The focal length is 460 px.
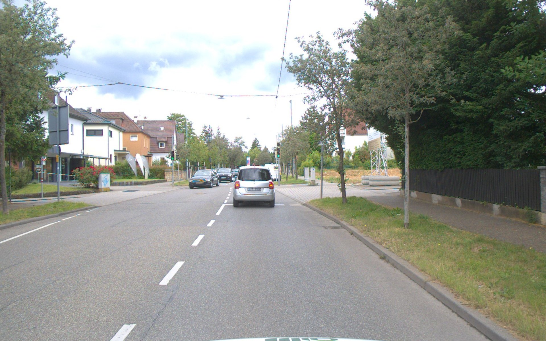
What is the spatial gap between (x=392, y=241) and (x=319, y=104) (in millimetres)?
8174

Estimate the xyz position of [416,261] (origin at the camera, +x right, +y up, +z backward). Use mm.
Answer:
(2116, -1358, -6979)

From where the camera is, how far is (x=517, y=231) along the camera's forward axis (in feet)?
29.8

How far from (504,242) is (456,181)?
24.7ft

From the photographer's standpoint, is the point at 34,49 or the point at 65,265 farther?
the point at 34,49

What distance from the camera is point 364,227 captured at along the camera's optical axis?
10.9 meters

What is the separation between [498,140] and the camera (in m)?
12.4

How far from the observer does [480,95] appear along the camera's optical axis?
11550 millimetres

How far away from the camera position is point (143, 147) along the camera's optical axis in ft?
235

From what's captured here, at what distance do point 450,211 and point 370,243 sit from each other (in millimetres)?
5036

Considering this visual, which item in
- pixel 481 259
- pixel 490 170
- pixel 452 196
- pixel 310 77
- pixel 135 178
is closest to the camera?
pixel 481 259

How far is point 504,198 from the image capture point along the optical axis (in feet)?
38.8

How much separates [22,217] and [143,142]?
59333 mm

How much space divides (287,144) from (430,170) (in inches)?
1343

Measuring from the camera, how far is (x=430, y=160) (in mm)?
16577

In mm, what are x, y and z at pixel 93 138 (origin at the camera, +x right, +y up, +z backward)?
(-22370, 3391, -55959)

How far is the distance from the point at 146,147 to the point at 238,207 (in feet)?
200

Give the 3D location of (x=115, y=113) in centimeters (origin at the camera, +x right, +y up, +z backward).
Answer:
(-2612, 832, -7420)

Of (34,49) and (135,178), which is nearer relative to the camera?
(34,49)

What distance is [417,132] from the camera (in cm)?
1710

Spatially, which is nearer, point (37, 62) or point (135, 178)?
point (37, 62)

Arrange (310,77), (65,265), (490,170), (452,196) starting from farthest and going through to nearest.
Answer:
1. (310,77)
2. (452,196)
3. (490,170)
4. (65,265)

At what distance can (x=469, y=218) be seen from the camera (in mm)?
11520
